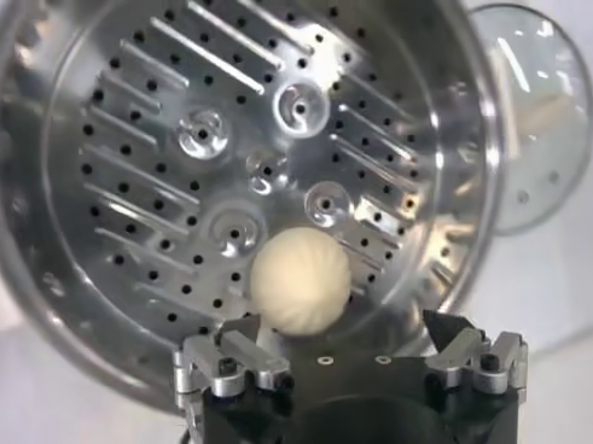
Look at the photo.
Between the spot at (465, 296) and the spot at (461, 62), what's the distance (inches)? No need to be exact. 6 in
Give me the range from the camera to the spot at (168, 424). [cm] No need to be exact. 45 cm
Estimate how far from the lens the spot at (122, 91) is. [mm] 265 mm
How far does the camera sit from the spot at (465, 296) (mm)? 260 mm
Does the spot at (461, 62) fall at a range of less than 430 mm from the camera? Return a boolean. True
